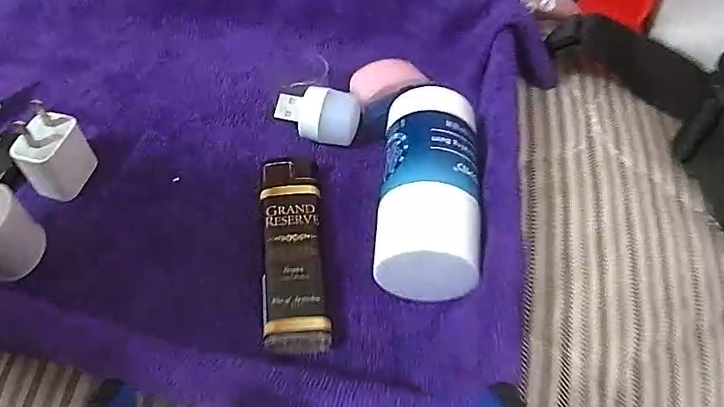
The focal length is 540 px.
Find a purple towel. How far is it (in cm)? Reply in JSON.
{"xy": [170, 68], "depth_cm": 26.8}
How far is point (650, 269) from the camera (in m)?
0.194
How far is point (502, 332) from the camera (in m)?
0.148
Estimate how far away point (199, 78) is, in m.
0.261
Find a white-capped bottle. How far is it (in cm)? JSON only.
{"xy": [429, 202], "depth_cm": 17.0}
